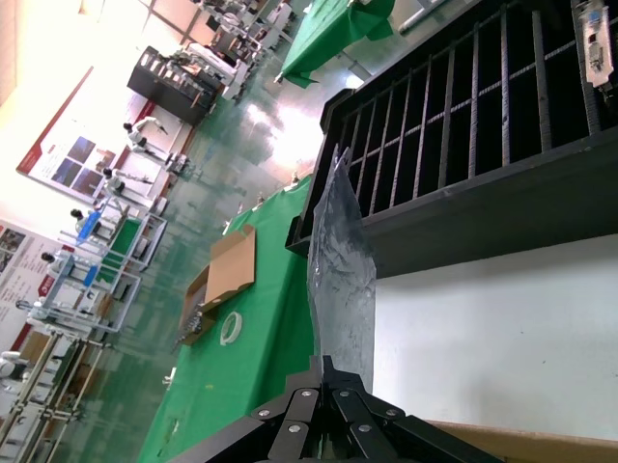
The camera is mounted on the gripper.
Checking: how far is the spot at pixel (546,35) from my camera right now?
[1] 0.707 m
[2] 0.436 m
[2]
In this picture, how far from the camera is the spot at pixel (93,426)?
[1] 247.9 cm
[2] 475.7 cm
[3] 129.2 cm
[2]
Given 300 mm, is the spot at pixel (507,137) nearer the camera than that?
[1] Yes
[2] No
[2]
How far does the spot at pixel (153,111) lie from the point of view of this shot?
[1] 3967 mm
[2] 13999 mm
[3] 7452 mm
[3]
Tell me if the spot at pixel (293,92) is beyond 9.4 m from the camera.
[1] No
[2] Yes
[1]
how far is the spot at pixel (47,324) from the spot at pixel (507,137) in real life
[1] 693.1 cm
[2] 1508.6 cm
[1]
